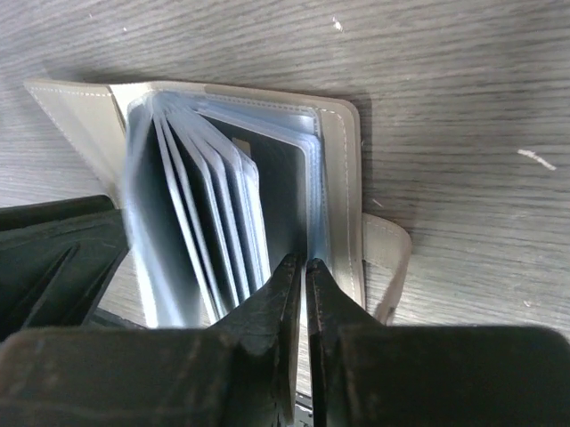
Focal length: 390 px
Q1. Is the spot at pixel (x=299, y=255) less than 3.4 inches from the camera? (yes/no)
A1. no

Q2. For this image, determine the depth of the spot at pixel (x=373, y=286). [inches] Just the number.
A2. 5.9

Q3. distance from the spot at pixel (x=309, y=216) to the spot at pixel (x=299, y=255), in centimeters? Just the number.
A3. 1.5

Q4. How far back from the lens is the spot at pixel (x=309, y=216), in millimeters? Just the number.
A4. 137

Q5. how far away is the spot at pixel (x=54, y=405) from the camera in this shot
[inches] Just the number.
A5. 1.2

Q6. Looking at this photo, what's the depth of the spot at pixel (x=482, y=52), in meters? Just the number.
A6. 0.085

